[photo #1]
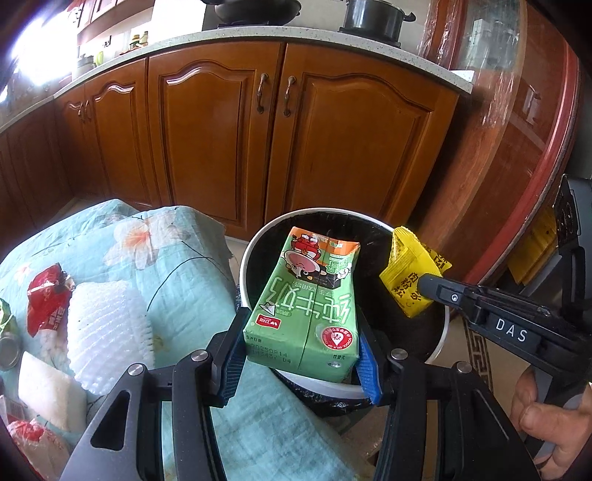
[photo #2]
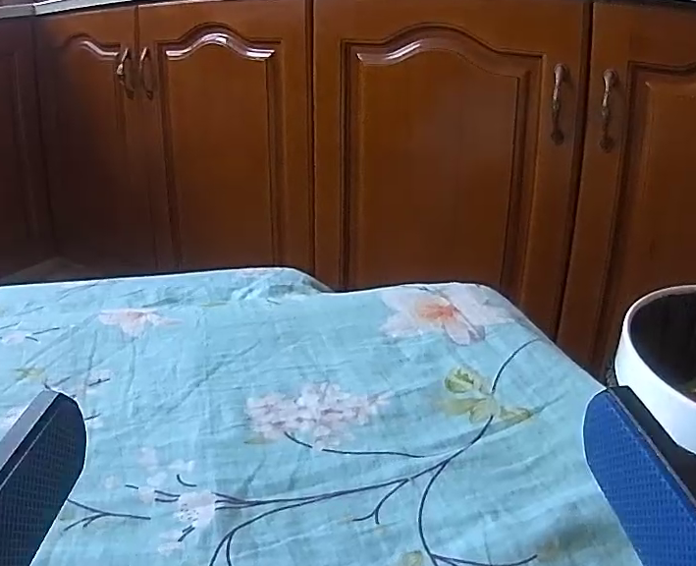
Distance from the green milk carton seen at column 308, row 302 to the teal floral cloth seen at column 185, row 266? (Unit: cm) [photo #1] The estimated distance from the green milk carton seen at column 308, row 302 to the teal floral cloth seen at column 185, row 266 is 15.5 cm.
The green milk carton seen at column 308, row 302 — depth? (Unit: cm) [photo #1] From where the picture was taken, the green milk carton seen at column 308, row 302 is about 10.8 cm away.
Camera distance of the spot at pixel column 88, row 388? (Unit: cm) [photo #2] Measured from the camera, the spot at pixel column 88, row 388 is 36.8 cm away.
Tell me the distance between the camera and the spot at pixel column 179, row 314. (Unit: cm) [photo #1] Judging by eye, the spot at pixel column 179, row 314 is 17.4 cm from the camera.
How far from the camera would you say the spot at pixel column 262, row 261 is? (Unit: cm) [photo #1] From where the picture was taken, the spot at pixel column 262, row 261 is about 22.2 cm away.
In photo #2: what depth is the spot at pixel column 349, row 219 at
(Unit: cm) The range from the camera to the spot at pixel column 349, row 219 is 104.9 cm.
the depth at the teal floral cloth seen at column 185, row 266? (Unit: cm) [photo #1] The estimated depth of the teal floral cloth seen at column 185, row 266 from the camera is 21.0 cm.
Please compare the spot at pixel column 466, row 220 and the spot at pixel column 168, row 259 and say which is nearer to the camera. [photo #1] In the depth comparison of the spot at pixel column 466, row 220 and the spot at pixel column 168, row 259, the closer one is the spot at pixel column 168, row 259.
